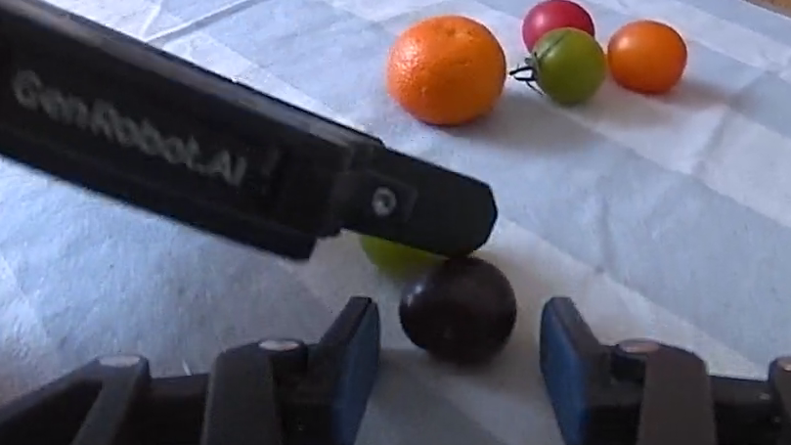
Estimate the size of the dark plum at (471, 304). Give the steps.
Actual span ≈ 2.3 cm
Opposite edges: (425, 350), (503, 273)
Span in pixels = √((503 − 425)² + (350 − 273)²) = 110 px
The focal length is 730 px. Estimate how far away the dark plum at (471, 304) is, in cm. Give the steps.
Depth = focal length × actual span / span in pixels = 730 × 2.3 / 110 = 15.3 cm
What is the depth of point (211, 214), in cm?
10.8
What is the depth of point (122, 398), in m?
0.07
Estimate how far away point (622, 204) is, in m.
0.22
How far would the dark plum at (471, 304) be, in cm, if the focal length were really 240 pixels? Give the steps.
Depth = focal length × actual span / span in pixels = 240 × 2.3 / 110 = 5.0 cm
